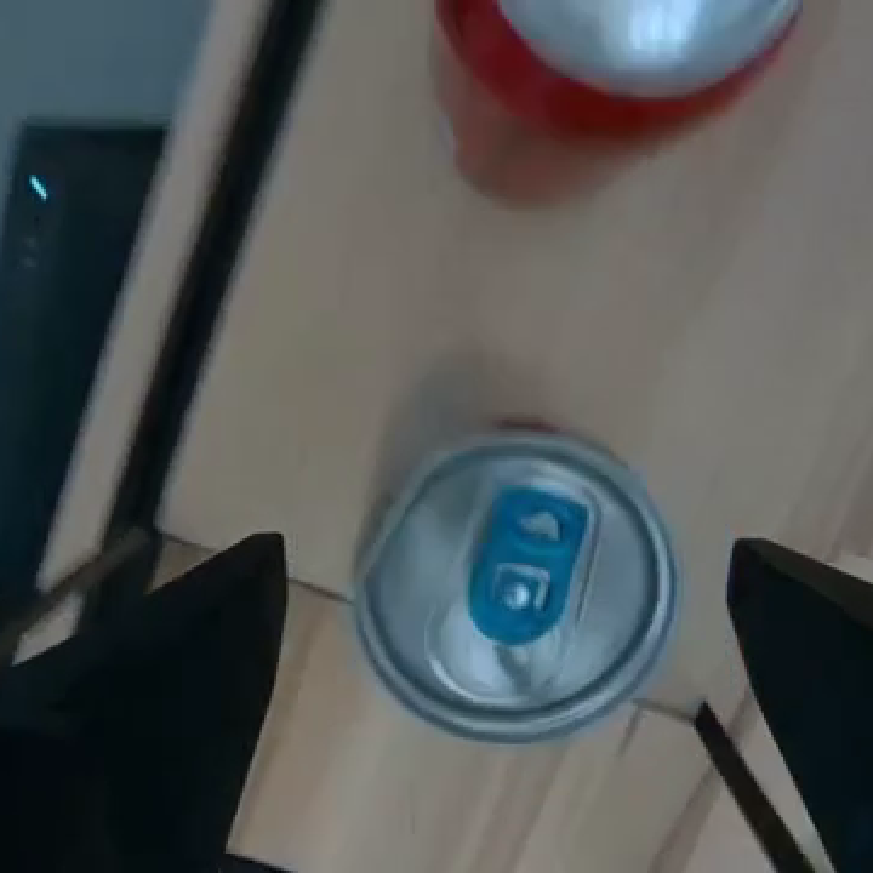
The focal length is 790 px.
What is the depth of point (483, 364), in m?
0.248
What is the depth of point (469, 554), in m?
0.120
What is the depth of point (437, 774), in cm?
32.5
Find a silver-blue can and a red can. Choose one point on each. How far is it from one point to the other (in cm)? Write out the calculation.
Silver-blue can: at (520, 573), depth ≈ 12.0 cm
Red can: at (575, 76), depth ≈ 12.1 cm
Offset across the image ≈ 7.7 cm
Depth offset = 12.1 - 12.0 = 0.1 cm
Distance = √(offset across the image² + depth offset²) = √(7.7² + 0.1²) = 7.7 cm
